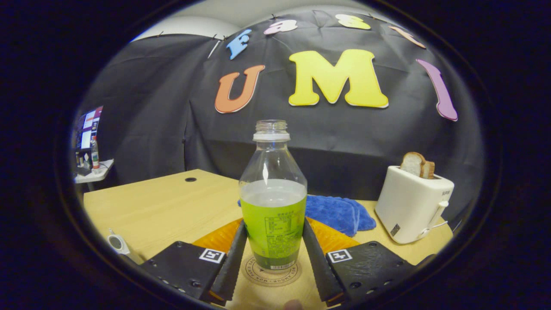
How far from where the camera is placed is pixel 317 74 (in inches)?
16.26

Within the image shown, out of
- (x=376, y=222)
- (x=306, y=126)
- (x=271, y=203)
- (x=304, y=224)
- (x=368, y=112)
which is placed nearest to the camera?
(x=271, y=203)

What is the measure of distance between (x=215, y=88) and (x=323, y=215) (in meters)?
0.935

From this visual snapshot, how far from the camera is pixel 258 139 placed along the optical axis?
0.107m

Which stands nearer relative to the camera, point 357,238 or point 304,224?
point 304,224

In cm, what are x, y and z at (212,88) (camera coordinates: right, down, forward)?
(-41.5, -51.4, 72.5)

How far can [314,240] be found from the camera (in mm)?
84

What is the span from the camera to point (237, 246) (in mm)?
79

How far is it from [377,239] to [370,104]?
43.1 cm

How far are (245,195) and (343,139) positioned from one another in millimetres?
384

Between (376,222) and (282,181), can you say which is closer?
(282,181)

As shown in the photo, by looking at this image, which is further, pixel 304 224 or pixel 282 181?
pixel 304 224

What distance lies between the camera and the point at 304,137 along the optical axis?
451 millimetres

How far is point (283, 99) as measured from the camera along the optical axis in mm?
488

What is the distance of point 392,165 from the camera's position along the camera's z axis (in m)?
0.315

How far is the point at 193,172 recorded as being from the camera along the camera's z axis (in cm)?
68.7

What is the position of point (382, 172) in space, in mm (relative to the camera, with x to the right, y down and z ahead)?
(335, 49, 341)

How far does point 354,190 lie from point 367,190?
0.161 ft

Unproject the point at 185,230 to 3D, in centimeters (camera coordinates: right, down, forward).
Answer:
(-20.5, 18.4, 21.9)

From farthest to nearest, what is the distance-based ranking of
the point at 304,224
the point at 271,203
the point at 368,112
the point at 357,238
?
1. the point at 368,112
2. the point at 357,238
3. the point at 304,224
4. the point at 271,203

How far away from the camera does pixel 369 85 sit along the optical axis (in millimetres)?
322

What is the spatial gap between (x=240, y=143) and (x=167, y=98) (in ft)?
2.390

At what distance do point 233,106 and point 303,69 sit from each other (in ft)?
1.263
